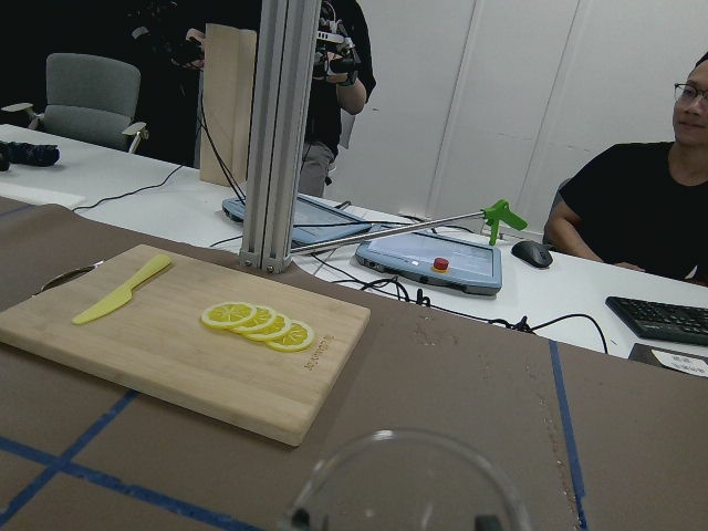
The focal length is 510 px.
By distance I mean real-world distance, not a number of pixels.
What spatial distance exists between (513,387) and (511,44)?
6.881 feet

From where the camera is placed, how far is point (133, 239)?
0.748 metres

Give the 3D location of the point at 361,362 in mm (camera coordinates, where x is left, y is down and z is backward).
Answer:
(-6, 107, -558)

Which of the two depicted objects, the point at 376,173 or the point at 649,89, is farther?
the point at 376,173

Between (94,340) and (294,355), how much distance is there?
0.629 ft

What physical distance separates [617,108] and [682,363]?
73.47 inches

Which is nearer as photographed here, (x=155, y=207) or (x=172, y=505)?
(x=172, y=505)

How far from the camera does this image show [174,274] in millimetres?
634

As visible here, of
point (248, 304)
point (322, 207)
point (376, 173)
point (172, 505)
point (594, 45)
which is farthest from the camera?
point (376, 173)

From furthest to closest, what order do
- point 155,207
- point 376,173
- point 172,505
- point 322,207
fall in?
point 376,173
point 322,207
point 155,207
point 172,505

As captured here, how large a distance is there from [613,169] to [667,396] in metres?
1.079

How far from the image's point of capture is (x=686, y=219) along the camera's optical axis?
4.569 ft

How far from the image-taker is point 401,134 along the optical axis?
2.523 metres

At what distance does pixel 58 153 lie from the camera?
51.36 inches

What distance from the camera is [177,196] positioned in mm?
1255

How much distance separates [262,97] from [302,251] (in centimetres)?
41.7

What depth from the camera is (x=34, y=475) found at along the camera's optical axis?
36.6 centimetres

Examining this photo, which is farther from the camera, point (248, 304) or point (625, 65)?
point (625, 65)

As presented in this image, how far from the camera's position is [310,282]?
69.5cm

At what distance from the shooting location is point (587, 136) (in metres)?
2.333

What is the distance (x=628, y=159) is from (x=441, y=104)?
1.117m

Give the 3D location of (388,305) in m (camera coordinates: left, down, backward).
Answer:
(-0.045, 0.056, -0.686)

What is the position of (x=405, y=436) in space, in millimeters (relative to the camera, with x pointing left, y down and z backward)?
(-46, 157, -466)
